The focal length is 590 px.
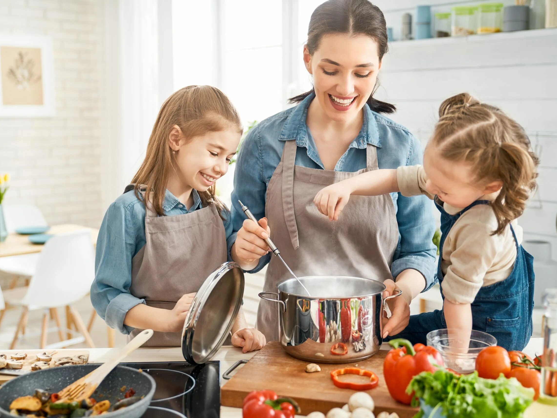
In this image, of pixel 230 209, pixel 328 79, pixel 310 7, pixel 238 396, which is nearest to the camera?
pixel 238 396

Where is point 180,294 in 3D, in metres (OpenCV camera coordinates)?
(-0.26, 0.22, 1.54)

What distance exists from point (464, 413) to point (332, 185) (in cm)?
69

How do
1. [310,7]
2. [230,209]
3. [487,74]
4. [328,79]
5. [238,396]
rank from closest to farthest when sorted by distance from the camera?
[238,396]
[328,79]
[230,209]
[487,74]
[310,7]

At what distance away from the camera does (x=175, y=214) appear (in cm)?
159

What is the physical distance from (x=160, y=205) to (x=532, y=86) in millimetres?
2239

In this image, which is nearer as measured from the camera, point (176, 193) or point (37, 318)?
point (176, 193)

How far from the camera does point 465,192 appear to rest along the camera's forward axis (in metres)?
1.18

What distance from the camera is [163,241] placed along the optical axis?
60.0 inches

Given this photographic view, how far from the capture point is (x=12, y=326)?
4.74 meters

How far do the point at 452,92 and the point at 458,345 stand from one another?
2.45 metres

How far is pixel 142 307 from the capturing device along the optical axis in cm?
142

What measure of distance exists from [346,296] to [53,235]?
3.23 meters

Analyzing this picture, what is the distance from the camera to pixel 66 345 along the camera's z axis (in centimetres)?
405

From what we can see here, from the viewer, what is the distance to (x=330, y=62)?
1476 millimetres

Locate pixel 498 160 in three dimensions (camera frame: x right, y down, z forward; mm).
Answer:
(422, -93, 1131)

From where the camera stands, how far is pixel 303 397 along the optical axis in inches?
43.3

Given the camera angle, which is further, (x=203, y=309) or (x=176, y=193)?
(x=176, y=193)

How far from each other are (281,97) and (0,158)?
8.36 feet

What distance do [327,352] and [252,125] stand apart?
296 centimetres

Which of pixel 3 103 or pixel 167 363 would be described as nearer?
pixel 167 363

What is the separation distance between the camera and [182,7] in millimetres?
4981

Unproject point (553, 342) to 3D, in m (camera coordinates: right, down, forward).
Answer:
(0.39, 0.19, 0.84)
